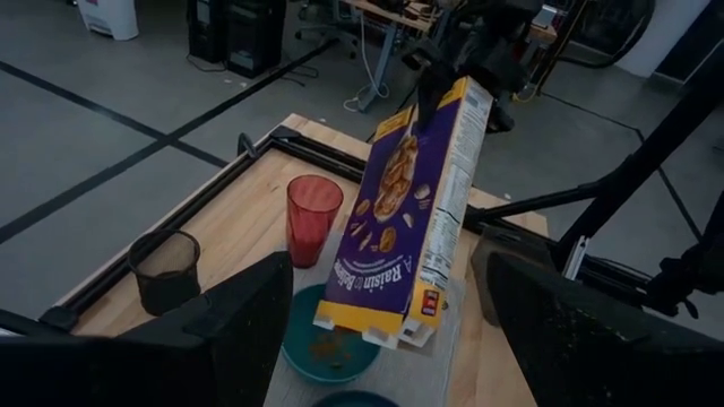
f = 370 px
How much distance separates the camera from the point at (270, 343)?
8.7 cm

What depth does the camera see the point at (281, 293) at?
9.3 cm

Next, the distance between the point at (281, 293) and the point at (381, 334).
29.7 cm

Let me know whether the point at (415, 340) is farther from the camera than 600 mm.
no

